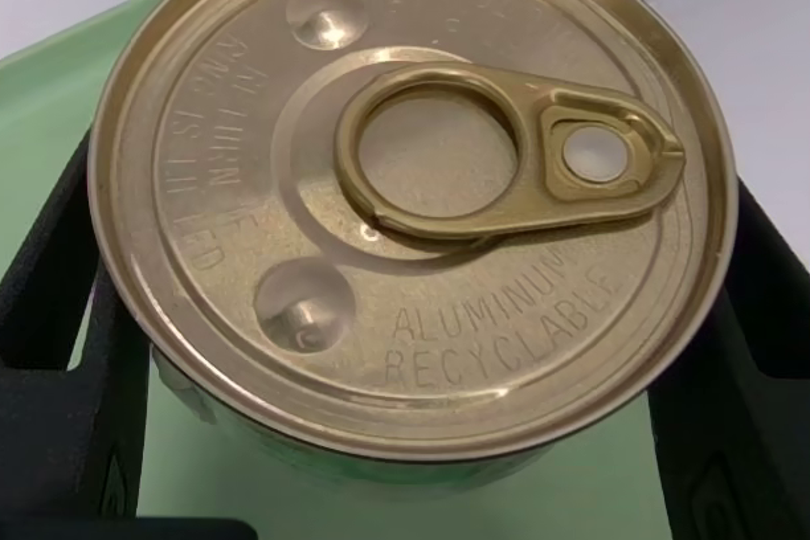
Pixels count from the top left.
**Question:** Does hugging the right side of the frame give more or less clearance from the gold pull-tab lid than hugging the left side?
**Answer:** less

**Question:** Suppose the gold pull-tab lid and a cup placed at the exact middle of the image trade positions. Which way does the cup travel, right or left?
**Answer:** right

